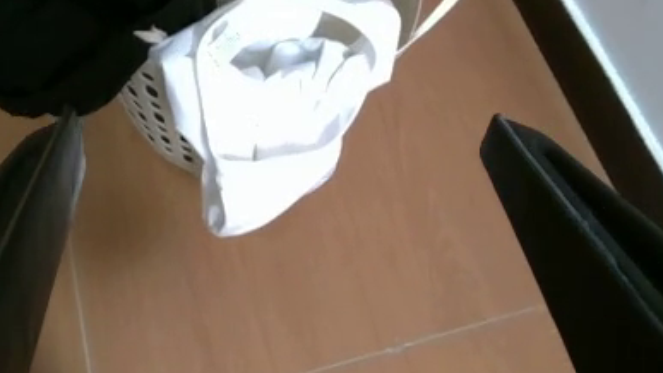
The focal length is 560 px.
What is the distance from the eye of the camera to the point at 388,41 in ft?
1.637

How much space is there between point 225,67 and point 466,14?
0.669m

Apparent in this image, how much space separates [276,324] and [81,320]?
10.33 inches

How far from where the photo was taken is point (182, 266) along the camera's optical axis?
30.01 inches

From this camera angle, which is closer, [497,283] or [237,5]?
[237,5]

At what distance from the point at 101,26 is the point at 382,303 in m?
0.528

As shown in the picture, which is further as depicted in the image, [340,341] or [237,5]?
[340,341]

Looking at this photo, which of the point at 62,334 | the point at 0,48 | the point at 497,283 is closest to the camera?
the point at 0,48

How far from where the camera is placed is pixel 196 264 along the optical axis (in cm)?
76.8

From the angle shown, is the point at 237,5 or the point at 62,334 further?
the point at 62,334

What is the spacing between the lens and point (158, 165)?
0.809 meters

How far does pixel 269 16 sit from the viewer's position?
50.1 centimetres

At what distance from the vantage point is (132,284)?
0.739 m

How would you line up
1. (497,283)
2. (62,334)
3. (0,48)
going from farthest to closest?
(497,283) → (62,334) → (0,48)

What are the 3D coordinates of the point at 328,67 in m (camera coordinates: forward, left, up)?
(0.489, 0.004, 0.104)

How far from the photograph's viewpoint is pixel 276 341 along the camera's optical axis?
29.75 inches

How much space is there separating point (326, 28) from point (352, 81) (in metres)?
0.075

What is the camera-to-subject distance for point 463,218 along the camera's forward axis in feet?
2.881

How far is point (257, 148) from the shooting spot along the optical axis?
1.620 ft

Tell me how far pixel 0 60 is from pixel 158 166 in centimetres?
35.6

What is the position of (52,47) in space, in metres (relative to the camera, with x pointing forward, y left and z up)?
(0.473, 0.255, 0.128)

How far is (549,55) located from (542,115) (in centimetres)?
11.5

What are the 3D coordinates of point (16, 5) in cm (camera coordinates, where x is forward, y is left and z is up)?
(47.2, 29.2, 16.8)
